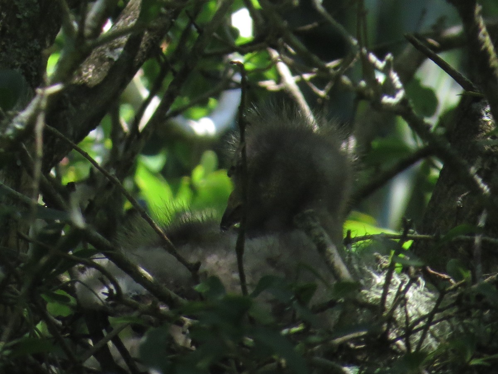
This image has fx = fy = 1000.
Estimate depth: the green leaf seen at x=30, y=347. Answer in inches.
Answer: 23.7 in
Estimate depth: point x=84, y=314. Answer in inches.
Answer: 28.2 in
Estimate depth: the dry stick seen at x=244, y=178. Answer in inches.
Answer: 26.4 in
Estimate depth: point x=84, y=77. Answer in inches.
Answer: 35.7 in
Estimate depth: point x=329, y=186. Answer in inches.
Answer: 33.2 in
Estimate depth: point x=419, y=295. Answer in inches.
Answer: 32.0 in
